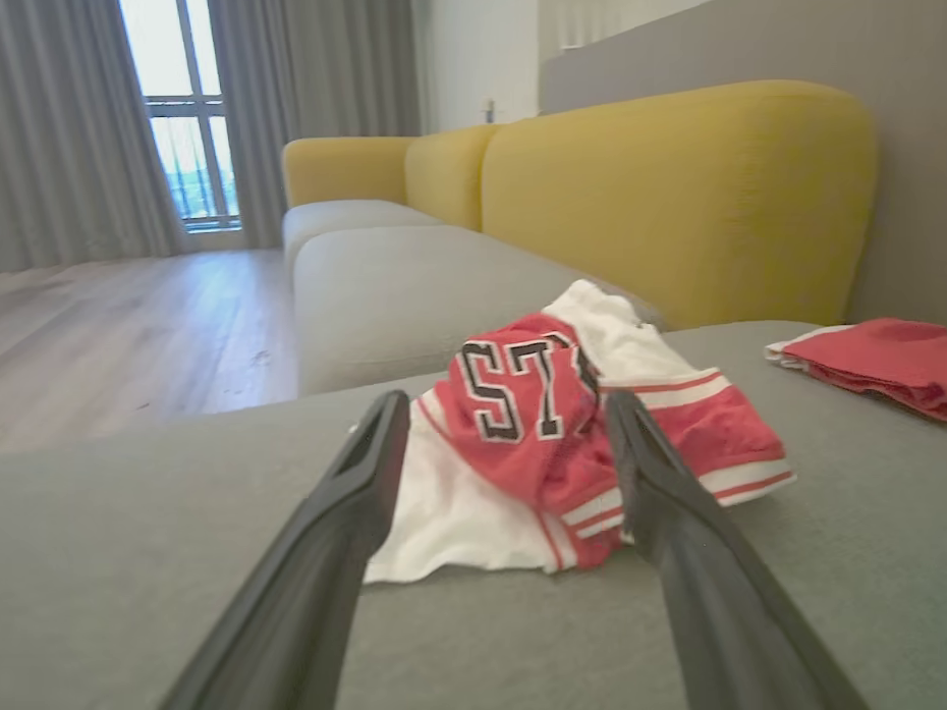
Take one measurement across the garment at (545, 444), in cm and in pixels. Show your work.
Actual size ≈ 13.4 cm
Opposite edges: (498, 331), (596, 564)
Size in pixels = √((596 − 498)² + (564 − 331)²) = 253 px
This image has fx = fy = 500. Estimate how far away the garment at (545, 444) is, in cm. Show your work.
Distance = focal length × actual size ÷ size in pixels = 500 × 13.4 ÷ 253 = 26.5 cm
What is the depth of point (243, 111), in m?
3.108
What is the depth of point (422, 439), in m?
0.331
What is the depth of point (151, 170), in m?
3.023
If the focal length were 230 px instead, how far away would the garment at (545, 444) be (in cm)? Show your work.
Distance = focal length × actual size ÷ size in pixels = 230 × 13.4 ÷ 253 = 12.2 cm
